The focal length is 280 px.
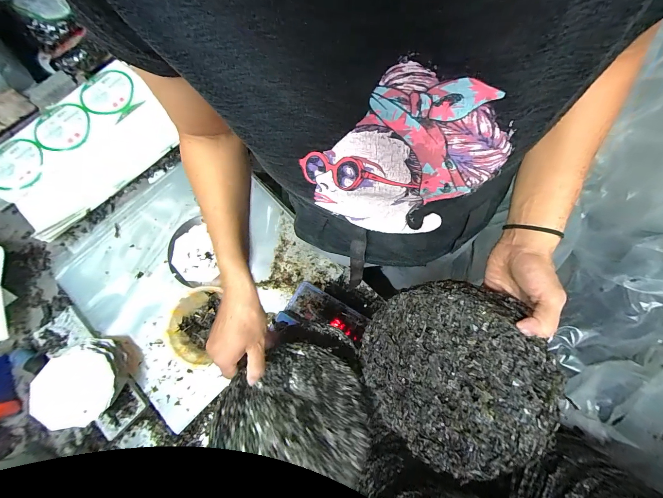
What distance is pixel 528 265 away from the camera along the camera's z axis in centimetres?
29.9

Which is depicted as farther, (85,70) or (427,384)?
(85,70)

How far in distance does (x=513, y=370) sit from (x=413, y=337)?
10.4 centimetres

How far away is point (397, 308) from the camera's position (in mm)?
363

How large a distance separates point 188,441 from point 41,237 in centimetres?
68.5

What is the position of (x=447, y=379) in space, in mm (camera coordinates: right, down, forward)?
(130, 147, 319)

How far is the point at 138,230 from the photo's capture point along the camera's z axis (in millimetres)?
799

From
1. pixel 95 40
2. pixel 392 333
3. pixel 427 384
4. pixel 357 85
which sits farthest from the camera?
pixel 95 40

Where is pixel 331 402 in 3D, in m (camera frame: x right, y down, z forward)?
(0.000, 0.212, 0.392)

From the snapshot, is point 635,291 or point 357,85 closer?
point 357,85

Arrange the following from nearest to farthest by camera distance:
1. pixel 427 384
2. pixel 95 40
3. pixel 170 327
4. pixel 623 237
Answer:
pixel 427 384
pixel 170 327
pixel 623 237
pixel 95 40

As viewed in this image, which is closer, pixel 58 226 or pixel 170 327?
pixel 170 327

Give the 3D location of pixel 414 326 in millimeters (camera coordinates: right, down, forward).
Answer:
(102, 95, 346)

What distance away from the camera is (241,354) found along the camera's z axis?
0.34 m

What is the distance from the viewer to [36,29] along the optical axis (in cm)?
86.6

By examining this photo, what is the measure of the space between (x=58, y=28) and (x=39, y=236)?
67.1 centimetres

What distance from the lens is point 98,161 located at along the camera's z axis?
914mm

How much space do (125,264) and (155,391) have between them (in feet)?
1.12

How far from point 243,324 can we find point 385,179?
0.23 m

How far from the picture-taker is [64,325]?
71.9 cm

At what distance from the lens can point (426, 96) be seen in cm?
18.1

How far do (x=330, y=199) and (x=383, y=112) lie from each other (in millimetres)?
96

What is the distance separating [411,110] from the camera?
7.46 inches
